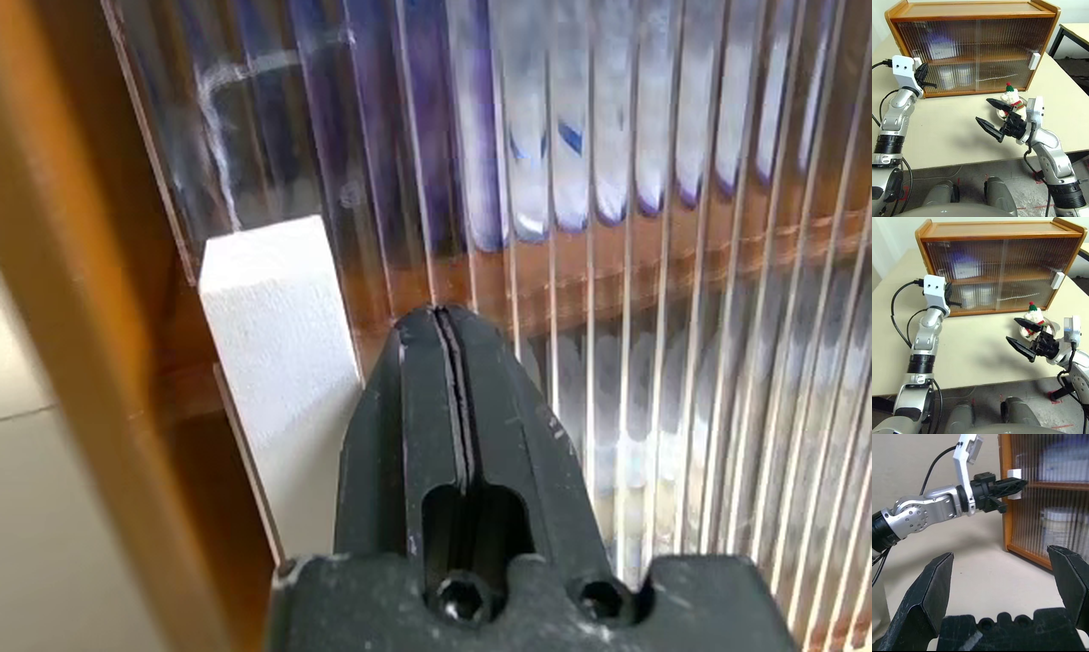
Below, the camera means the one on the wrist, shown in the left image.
Query: What's the 3D distance the white handle located at <275, 335> to the spot at pixel <110, 250>? [inches] Return JSON.
Result: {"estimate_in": 1.2}
Query: Would you say the spot at pixel <770, 209> lies more than 2 inches from where the camera is? Return JSON.
Result: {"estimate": true}
Query: Work out how far the white handle located at <275, 335> is from the camera's viewpoint. [inches] Return JSON.
Result: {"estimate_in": 3.5}
Query: What is the distance between the spot at pixel <519, 455> and the spot at pixel <770, 209>, measured point to point? [inches] Return JSON.
Result: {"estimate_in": 3.0}
Query: Depth of the spot at pixel <864, 444> from the viewer? [inches] Return JSON.
Result: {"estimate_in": 6.1}
Query: Does the spot at pixel <110, 250> appear closer to the camera than the spot at pixel <794, 438> in this picture? Return JSON.
Result: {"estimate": true}
